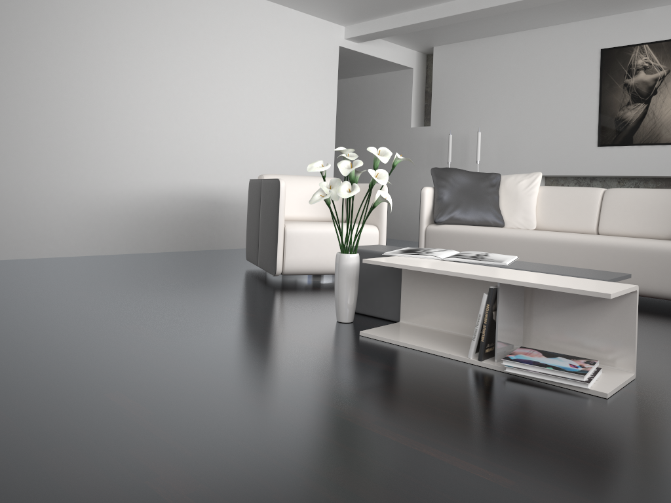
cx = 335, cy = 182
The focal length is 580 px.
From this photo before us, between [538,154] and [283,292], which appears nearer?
[283,292]

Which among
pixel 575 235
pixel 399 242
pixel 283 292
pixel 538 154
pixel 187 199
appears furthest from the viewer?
pixel 399 242

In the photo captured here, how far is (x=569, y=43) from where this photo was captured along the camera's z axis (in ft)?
20.1

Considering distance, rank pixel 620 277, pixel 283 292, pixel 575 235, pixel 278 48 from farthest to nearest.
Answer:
pixel 278 48 > pixel 575 235 > pixel 283 292 > pixel 620 277

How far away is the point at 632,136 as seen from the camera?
18.6ft

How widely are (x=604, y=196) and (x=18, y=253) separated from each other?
426 cm

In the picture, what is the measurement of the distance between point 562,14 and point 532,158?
5.04 ft

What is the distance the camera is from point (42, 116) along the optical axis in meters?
4.33

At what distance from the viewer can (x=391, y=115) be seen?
25.6 ft

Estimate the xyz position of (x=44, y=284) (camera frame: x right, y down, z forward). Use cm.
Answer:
(-164, 58, 325)

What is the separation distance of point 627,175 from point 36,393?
219 inches

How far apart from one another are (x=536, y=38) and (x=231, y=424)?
5.98 metres

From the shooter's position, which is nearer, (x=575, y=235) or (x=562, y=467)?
(x=562, y=467)

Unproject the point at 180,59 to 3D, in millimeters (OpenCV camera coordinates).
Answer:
(-1382, -1092, 5145)

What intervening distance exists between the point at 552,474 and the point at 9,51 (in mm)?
4356

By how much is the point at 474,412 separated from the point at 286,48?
4.96m

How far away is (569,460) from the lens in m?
1.31

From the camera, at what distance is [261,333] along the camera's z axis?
2.34 meters

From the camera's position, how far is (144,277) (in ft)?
12.0

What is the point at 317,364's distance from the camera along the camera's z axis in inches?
77.0

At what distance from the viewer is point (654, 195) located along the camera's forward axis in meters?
3.89

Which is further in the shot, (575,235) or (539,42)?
(539,42)

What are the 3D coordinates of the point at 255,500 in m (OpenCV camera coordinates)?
(-0.15, 0.60, 1.09)
